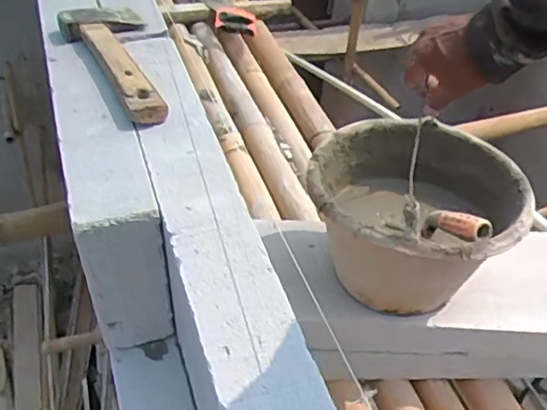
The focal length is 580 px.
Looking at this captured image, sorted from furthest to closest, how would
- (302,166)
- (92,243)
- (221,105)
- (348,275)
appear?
(221,105)
(302,166)
(348,275)
(92,243)

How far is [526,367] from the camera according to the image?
0.91 m

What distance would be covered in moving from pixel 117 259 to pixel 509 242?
0.46 meters

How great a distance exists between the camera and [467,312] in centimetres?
85.4

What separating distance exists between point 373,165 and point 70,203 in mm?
501

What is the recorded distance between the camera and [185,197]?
0.53 m

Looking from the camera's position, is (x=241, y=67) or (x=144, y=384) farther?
(x=241, y=67)

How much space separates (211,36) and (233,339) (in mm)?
1341

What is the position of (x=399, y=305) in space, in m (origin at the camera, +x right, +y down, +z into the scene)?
(0.179, 0.144, 0.833)

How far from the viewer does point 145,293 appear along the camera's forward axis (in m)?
0.58

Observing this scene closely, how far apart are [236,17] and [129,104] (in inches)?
45.35

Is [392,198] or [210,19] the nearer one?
[392,198]

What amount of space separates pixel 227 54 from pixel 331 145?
825mm

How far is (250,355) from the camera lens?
1.378 ft

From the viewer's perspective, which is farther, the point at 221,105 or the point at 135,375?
the point at 221,105

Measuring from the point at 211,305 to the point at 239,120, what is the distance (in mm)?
973

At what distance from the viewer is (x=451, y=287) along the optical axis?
826mm

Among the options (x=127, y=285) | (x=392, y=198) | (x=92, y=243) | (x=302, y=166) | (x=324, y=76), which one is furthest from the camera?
(x=324, y=76)

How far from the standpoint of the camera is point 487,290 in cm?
88.3

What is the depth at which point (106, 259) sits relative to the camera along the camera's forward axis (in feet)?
1.75

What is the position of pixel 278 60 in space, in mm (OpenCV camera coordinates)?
(13, -390, 1582)

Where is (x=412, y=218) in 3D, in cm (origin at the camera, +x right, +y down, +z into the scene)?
(16.1, 1.5, 67.9)

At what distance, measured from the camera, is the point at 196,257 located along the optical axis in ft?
1.58
